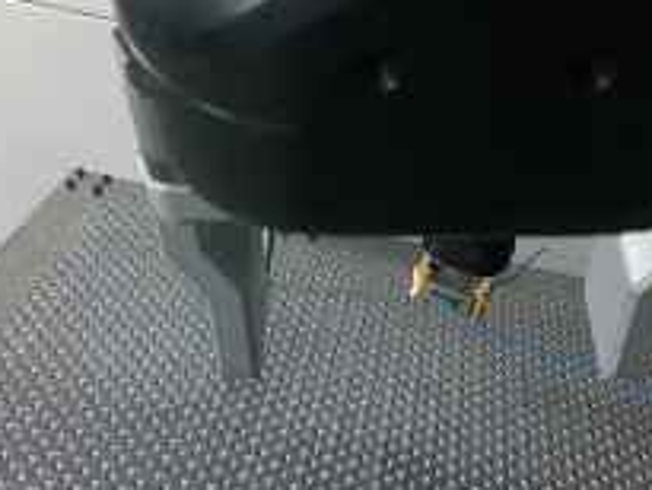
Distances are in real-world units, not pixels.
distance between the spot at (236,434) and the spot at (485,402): 231 mm
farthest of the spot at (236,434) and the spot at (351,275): The spot at (351,275)
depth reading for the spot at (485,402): 855 mm
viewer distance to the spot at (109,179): 1112 mm
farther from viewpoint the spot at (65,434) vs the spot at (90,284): The spot at (90,284)
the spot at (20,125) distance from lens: 1630 mm
